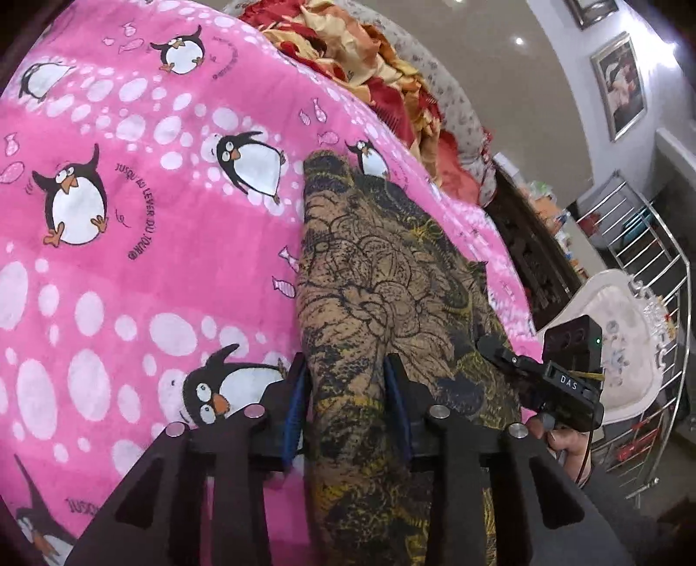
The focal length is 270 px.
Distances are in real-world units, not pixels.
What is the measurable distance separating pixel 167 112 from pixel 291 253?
12.0 centimetres

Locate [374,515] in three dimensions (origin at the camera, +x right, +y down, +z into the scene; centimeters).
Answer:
(1.0, 8.2, 7.4)

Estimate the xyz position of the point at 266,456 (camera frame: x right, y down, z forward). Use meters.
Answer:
(-0.023, 0.045, 0.062)

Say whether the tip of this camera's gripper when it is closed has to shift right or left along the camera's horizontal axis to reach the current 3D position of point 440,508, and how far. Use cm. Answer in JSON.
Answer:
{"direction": "right", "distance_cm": 2.2}

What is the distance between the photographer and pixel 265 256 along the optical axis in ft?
0.436

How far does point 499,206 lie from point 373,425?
1474mm

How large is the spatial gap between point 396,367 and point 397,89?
75.1 cm

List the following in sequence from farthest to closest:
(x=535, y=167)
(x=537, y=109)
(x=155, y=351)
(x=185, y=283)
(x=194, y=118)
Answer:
1. (x=535, y=167)
2. (x=537, y=109)
3. (x=194, y=118)
4. (x=185, y=283)
5. (x=155, y=351)

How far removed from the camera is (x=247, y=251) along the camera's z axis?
0.413 feet

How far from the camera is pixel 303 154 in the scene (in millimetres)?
176

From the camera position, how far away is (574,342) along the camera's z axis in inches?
7.57

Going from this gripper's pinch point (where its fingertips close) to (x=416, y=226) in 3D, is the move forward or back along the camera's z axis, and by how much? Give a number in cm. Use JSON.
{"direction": "forward", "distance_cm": 7.7}

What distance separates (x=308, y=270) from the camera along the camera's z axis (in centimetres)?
13.1

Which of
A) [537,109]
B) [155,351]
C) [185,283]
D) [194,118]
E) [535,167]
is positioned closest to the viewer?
[155,351]

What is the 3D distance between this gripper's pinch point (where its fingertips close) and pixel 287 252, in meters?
0.067

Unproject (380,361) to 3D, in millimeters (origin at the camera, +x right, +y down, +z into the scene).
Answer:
(14, 30, 113)

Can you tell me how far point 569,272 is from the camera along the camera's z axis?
894mm

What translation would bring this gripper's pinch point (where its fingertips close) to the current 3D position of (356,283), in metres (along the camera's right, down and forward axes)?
(0.004, -0.040, 0.006)

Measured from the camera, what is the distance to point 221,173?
0.131 metres

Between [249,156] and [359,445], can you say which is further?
[249,156]

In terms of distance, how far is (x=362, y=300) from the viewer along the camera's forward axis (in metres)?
0.132

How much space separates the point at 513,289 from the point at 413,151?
0.486 metres

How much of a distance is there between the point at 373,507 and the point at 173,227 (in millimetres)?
142

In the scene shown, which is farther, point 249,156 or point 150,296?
point 249,156

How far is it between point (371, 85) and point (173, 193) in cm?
65.9

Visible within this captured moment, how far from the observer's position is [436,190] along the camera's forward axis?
40.9 cm

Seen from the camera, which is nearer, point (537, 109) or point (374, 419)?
point (374, 419)
